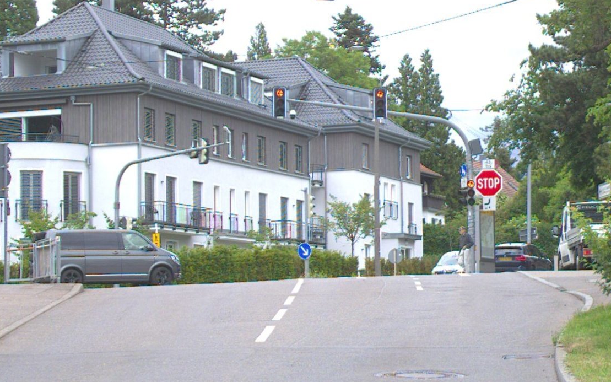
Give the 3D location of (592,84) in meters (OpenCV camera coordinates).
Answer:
(10.44, -3.84, 68.43)

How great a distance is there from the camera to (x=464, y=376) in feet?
57.7

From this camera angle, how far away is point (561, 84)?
230 feet

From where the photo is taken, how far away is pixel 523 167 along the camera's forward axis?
60.6 m

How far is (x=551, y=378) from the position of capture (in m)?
17.2

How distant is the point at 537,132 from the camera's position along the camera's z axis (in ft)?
236

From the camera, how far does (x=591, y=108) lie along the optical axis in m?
69.4

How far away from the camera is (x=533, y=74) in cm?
7250

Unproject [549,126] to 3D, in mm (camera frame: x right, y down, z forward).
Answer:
(9316, -2459, 71986)

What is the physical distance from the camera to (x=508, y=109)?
71.8 metres

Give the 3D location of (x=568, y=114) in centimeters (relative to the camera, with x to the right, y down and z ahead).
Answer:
(963, -276, 6889)

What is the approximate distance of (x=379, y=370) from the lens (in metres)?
18.2
